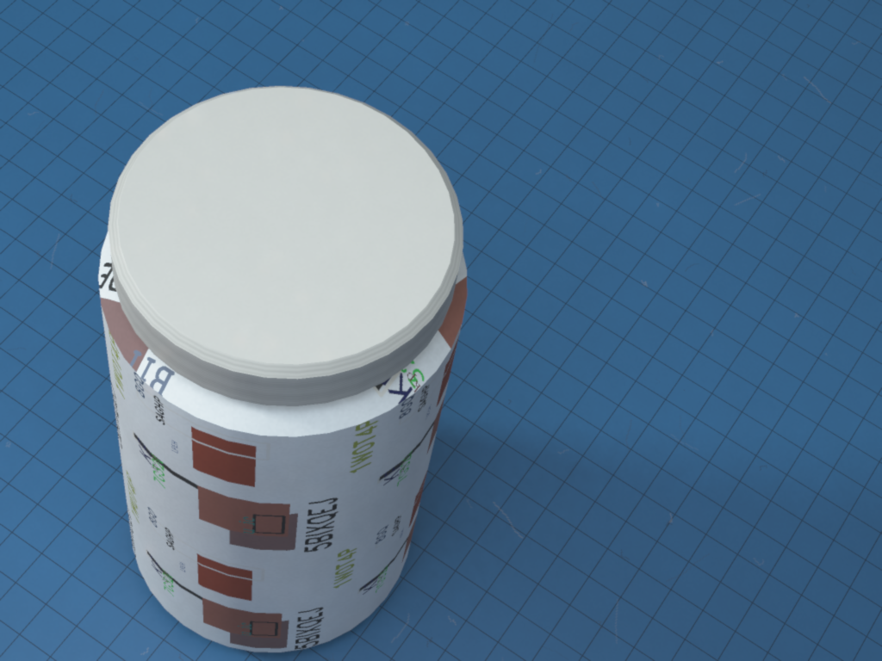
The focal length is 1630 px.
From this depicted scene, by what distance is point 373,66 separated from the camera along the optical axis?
539 mm

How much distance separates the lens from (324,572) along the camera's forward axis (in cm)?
38.6

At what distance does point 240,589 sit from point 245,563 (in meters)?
0.017

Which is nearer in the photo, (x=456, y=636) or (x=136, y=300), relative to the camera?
(x=136, y=300)

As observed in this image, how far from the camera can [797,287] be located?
1.680 feet

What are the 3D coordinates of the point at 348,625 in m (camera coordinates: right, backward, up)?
(-0.024, -0.428, -0.077)

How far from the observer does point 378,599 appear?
431mm

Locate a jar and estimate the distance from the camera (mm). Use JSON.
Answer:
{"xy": [279, 357], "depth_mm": 306}

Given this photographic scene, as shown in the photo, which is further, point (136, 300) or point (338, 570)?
point (338, 570)

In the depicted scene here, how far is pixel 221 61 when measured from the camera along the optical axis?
0.533 m

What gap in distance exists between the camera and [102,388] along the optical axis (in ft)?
1.533

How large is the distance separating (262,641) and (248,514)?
7.8 cm

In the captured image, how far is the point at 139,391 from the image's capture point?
0.330 m

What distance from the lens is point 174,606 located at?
1.382 ft

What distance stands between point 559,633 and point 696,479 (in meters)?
0.064

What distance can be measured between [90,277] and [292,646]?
13.3 cm

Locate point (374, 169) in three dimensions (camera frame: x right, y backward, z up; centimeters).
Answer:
(-1.4, -33.1, 3.3)

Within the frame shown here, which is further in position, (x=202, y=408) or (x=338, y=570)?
(x=338, y=570)
